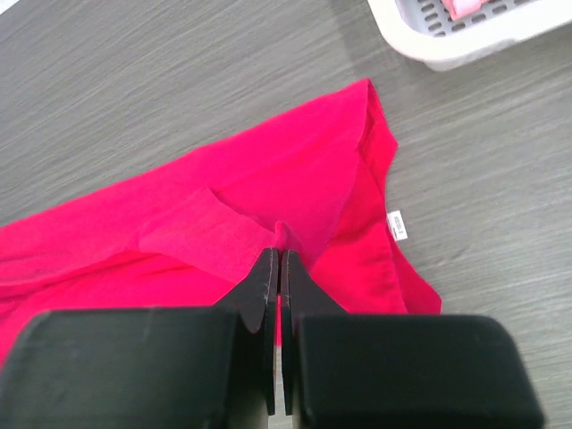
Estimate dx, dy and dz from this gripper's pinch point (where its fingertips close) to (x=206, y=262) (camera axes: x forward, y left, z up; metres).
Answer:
(0.159, 0.069, -0.025)

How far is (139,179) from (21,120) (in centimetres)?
25.0

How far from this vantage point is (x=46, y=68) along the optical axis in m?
0.48

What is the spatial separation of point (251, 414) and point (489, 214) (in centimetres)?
26.7

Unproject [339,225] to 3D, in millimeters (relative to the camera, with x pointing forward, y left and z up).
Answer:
(294, -43, -10)

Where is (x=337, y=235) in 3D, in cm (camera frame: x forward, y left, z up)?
(29.4, -4.2, -1.8)

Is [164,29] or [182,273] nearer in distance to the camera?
[182,273]

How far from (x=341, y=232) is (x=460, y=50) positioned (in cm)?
15.6

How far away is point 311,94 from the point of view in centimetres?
33.3

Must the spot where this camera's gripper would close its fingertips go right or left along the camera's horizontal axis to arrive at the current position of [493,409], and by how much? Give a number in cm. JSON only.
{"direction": "right", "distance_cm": 2.0}

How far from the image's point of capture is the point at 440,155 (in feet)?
0.94

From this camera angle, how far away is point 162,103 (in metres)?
0.40

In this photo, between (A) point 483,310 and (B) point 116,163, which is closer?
(A) point 483,310

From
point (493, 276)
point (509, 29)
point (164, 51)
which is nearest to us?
point (509, 29)

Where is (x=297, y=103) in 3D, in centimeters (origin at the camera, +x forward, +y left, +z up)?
(33.8, -0.9, 10.7)

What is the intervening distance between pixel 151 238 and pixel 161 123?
0.448 ft

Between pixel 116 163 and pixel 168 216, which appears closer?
pixel 168 216

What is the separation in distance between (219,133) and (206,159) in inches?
1.29

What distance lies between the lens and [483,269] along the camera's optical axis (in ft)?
0.88

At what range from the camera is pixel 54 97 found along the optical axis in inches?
18.28

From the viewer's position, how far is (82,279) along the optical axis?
0.40 metres

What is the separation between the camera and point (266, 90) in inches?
13.80

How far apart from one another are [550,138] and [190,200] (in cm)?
31.3

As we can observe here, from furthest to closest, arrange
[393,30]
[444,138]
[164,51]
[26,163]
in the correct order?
[26,163]
[164,51]
[444,138]
[393,30]

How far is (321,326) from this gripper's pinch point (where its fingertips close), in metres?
0.12

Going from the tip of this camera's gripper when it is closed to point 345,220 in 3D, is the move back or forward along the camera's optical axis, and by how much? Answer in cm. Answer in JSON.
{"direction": "forward", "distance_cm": 14.4}
